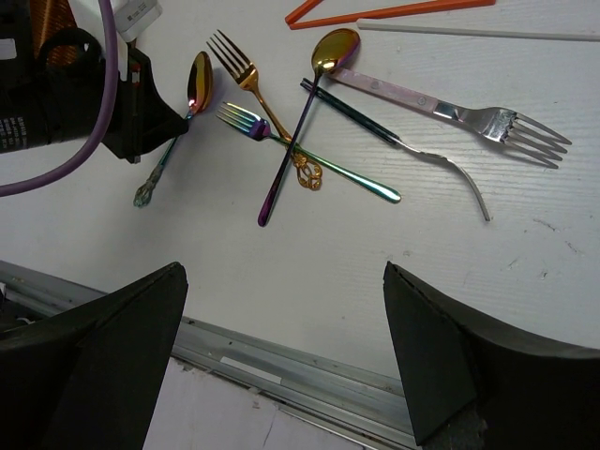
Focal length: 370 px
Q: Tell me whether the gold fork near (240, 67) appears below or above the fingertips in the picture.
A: Above.
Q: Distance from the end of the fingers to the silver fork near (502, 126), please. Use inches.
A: 8.5 inches.
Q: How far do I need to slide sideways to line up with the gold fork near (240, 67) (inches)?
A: 2.4 inches left.
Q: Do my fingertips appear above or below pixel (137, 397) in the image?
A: Above.
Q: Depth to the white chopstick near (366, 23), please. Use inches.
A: 13.2 inches.
